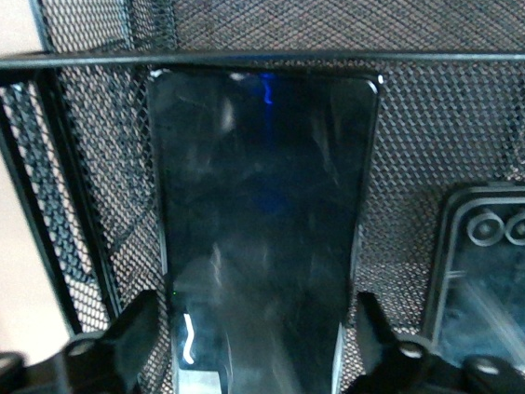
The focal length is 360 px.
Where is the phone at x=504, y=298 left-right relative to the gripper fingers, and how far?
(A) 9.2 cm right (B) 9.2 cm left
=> A
